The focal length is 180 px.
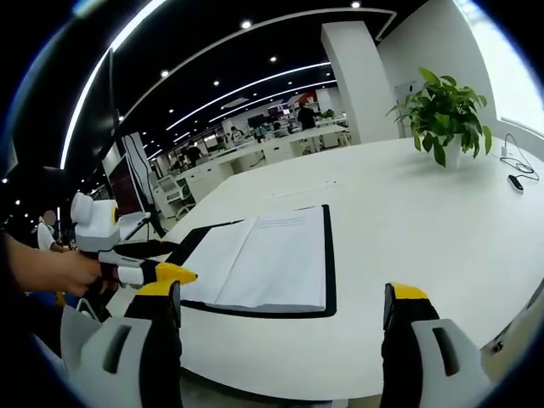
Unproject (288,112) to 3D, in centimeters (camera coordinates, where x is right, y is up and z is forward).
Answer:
(28.6, 279.9, 469.3)

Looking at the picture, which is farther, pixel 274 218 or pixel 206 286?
pixel 274 218

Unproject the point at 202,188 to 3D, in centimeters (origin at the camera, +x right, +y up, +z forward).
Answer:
(-125.8, 34.0, 277.6)

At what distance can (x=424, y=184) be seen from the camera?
15.65 inches

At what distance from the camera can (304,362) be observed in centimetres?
15.4

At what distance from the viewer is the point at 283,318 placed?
224mm

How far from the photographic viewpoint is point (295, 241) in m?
0.364

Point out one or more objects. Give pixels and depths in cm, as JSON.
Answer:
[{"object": "folder", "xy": [327, 256], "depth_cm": 30.8}]

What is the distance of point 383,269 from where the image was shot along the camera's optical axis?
238mm

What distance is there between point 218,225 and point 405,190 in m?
0.584

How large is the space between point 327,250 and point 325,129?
2.749m

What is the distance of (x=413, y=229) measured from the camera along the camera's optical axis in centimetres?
28.0

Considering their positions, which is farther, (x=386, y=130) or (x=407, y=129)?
(x=407, y=129)

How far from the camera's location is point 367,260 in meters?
0.267

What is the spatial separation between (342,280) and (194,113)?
245.77 inches

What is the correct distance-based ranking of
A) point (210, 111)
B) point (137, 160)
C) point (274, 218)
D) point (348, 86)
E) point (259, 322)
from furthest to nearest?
1. point (210, 111)
2. point (137, 160)
3. point (348, 86)
4. point (274, 218)
5. point (259, 322)

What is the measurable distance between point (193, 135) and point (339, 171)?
20.880ft

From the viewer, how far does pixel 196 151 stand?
4.581m
